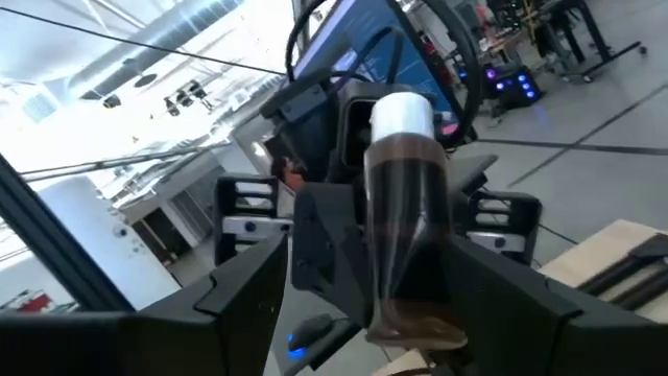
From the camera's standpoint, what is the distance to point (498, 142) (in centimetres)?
375.0

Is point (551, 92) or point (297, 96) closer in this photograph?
point (297, 96)

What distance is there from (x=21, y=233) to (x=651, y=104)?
362.4cm

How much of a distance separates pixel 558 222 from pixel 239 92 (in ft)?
12.072

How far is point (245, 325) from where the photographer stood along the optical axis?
0.230 feet

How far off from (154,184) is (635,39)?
5858 mm

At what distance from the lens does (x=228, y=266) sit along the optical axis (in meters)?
0.079

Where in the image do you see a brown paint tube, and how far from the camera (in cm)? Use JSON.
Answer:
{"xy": [405, 225], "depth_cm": 10.8}

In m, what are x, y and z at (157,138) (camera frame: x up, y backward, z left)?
(0.602, -4.006, 2.098)

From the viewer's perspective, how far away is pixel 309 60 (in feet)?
2.174

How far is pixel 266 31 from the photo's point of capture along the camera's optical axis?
381.6 cm

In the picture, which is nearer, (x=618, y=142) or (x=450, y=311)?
(x=450, y=311)

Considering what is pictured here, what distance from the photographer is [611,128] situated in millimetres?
2626

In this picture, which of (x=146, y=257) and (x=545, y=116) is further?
(x=146, y=257)

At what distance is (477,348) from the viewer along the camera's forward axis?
0.278 ft

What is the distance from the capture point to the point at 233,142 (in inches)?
174.18

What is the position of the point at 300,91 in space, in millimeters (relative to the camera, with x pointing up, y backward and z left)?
(71, -247, 25)

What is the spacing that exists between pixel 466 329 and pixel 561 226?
2338 mm
